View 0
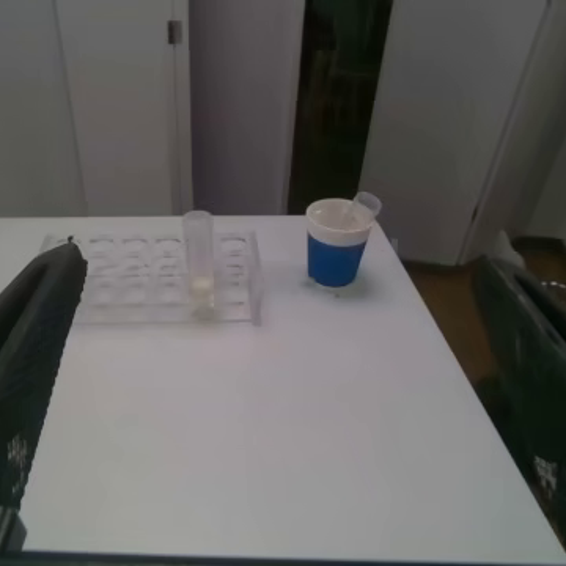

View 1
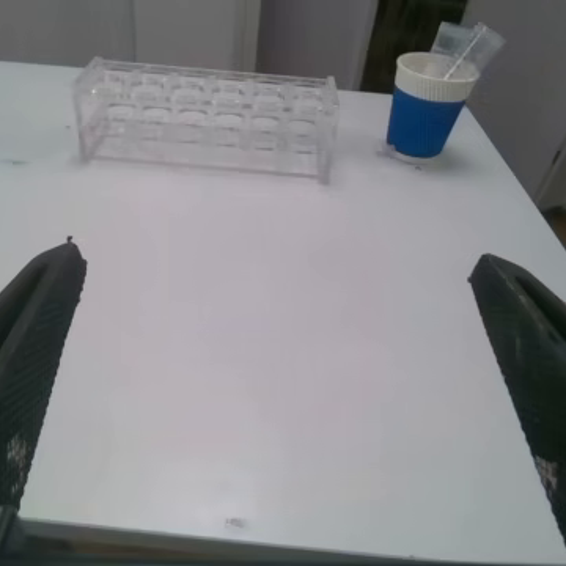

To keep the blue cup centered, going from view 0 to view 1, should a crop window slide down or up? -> Up.
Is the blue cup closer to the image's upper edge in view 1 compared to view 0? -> Yes.
